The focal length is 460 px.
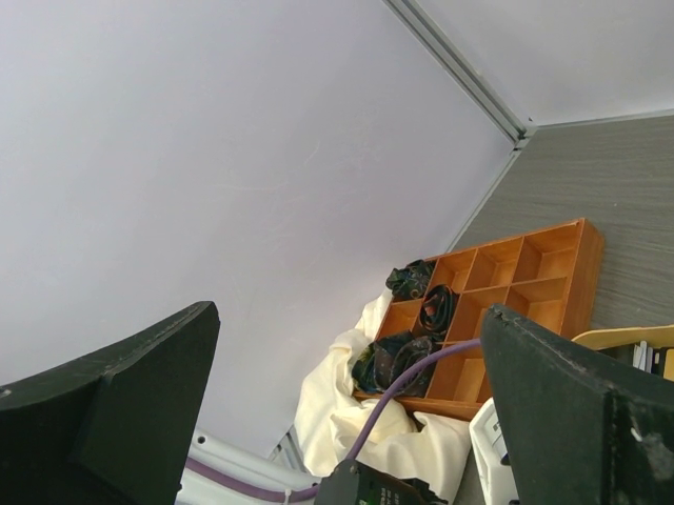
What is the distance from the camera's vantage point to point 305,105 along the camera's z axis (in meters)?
0.808

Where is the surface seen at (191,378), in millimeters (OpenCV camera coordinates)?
(-41, 35, 129)

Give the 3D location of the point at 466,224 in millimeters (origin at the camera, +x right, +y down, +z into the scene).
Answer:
(248, -54, 864)

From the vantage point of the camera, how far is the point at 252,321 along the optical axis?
2.770 feet

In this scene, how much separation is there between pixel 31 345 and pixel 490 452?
2.495 feet

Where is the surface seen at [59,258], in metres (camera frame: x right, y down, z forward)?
(-0.437, 0.009, 0.730)

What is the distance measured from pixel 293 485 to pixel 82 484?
296 mm

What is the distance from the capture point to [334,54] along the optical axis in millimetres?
807

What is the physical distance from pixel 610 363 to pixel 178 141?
2.500 ft

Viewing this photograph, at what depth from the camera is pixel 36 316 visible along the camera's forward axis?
2.405ft

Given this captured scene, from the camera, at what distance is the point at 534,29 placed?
0.683 m

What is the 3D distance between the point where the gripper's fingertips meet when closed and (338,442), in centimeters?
48.1

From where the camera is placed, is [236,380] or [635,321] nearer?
[635,321]

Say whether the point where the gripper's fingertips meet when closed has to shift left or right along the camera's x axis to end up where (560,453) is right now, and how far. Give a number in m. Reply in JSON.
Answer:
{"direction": "right", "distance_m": 0.043}

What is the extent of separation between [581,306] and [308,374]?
1.770ft

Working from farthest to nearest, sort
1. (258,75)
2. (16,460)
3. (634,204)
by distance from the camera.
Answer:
(258,75) → (634,204) → (16,460)

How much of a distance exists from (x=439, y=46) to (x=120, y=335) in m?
0.768

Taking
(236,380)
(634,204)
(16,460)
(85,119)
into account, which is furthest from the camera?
(236,380)

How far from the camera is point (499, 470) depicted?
0.229 m

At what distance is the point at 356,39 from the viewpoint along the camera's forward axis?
2.672 feet

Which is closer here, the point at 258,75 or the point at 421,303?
the point at 421,303

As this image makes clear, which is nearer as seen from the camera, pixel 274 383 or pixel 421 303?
pixel 421 303

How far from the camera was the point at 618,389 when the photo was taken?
0.243ft

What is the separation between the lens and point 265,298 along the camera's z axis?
0.844 meters

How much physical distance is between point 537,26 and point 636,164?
25.4 centimetres

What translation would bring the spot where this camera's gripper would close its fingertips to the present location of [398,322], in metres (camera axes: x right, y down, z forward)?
(0.103, 0.099, 0.622)

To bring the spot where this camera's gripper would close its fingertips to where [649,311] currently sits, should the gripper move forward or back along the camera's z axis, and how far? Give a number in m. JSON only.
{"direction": "forward", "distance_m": 0.320}
